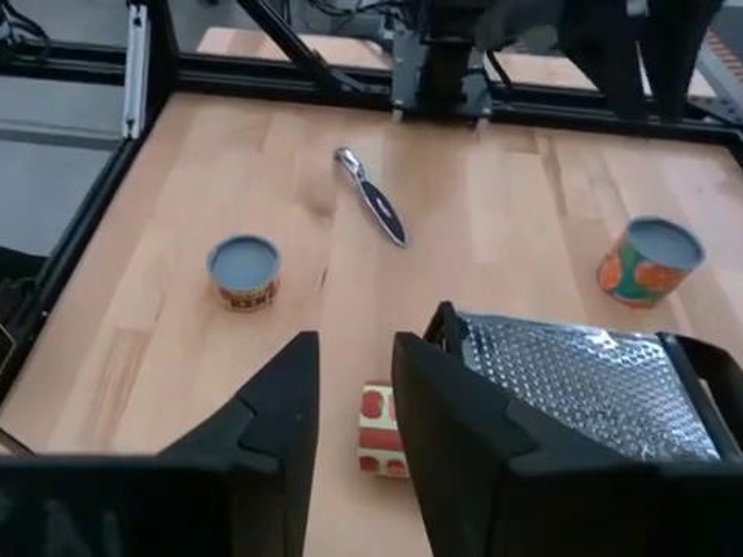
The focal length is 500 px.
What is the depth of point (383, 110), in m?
0.649
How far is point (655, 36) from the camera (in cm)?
30.5
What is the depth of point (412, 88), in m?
0.640
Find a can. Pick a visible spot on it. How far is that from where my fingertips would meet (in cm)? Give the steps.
Where the fingertips would meet: pixel (359, 361), depth ≈ 10.9 cm
Can: pixel (653, 257), depth ≈ 42.5 cm
Ahead = object depth - fingertip depth = 42.5 - 10.9 = 31.6 cm
Right of the fingertips ≈ 28.3 cm
Down from the fingertips ≈ -3.4 cm
Straight-line distance = sqrt(ahead^2 + right^2 + down^2) = sqrt(31.6^2 + 28.3^2 + (-3.4)^2) = 42.6 cm
